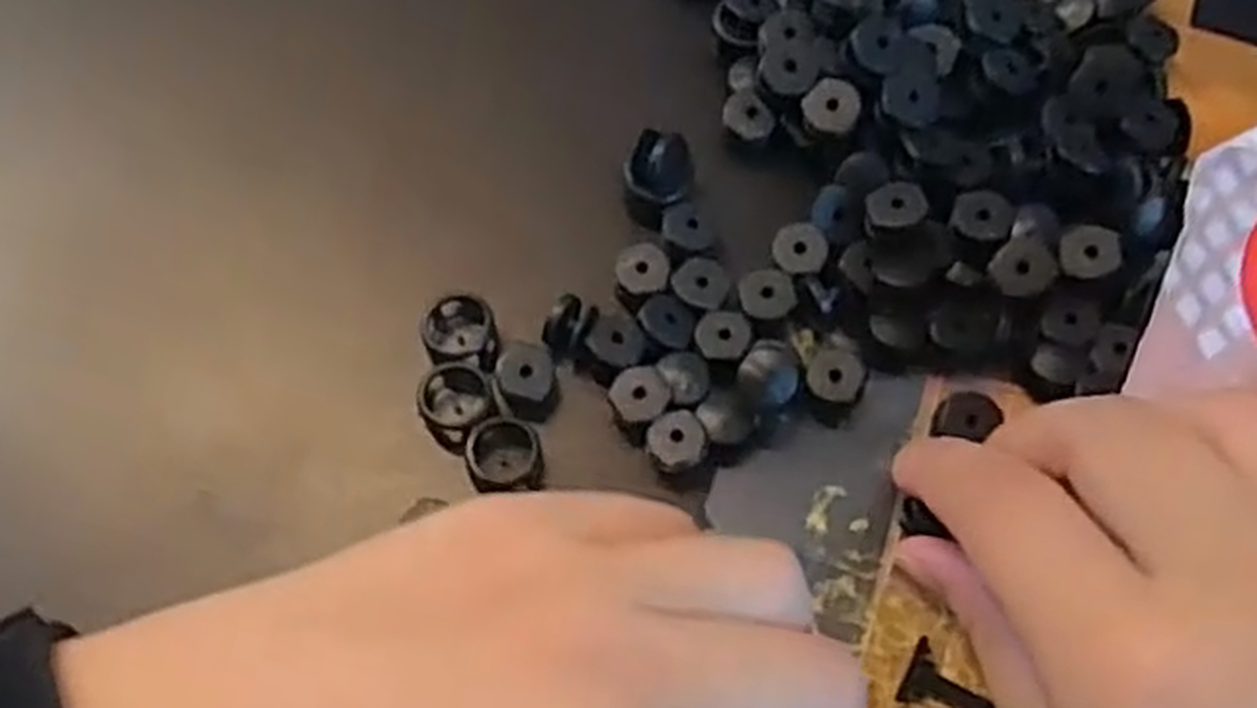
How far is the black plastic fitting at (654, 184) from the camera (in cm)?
26.2
